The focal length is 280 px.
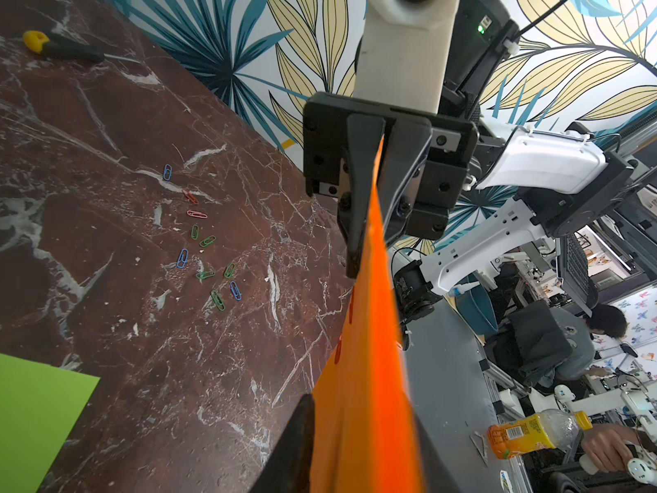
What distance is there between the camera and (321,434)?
0.311 ft

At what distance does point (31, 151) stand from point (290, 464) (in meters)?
0.42

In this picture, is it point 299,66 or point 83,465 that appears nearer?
point 83,465

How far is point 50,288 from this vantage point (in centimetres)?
27.2

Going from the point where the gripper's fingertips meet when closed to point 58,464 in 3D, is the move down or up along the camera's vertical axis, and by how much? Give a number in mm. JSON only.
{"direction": "down", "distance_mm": 99}

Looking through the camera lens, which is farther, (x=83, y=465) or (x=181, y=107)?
(x=181, y=107)

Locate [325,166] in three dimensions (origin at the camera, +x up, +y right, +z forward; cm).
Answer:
(4.9, -0.1, 18.2)

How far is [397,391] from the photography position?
67 millimetres

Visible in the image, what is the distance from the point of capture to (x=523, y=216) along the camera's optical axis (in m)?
0.39

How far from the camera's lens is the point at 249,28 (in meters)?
0.58

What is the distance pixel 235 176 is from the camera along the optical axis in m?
0.53

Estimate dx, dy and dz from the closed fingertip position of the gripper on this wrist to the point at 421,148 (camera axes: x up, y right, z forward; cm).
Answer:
(9.7, 3.9, 4.2)

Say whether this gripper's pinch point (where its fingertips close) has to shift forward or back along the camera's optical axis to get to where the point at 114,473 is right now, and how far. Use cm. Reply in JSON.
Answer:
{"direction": "forward", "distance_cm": 14.1}

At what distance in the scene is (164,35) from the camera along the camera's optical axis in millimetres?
607

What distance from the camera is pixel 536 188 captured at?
38.9 cm

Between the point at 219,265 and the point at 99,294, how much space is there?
134 millimetres

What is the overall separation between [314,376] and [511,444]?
517mm

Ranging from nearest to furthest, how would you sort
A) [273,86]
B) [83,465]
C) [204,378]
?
[83,465] < [204,378] < [273,86]

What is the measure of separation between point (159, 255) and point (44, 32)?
1.135ft

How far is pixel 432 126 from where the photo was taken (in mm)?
156

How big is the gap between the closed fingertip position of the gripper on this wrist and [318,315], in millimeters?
392

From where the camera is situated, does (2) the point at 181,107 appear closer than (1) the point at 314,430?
No

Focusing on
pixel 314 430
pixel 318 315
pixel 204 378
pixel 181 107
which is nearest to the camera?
pixel 314 430

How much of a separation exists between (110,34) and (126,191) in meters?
0.32

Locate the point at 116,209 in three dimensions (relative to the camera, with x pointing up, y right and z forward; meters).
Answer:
(0.041, -0.248, 0.349)

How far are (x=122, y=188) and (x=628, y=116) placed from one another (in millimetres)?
998

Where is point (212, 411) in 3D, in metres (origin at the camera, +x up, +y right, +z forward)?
(-0.161, -0.120, 0.302)
